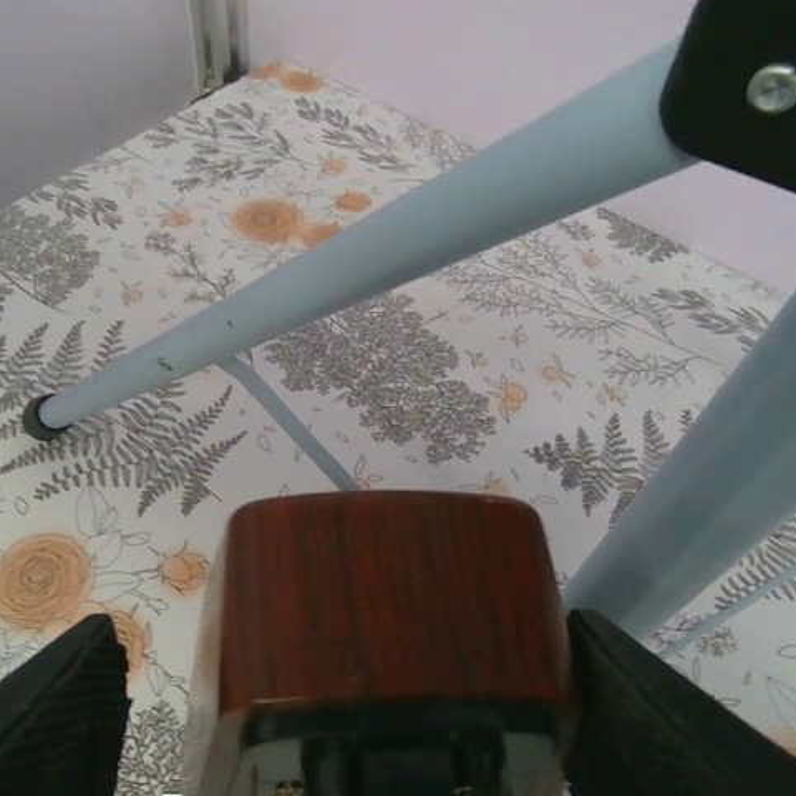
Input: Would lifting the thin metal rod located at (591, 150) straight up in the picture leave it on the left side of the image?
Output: no
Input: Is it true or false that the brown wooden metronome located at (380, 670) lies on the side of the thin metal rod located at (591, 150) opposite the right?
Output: true
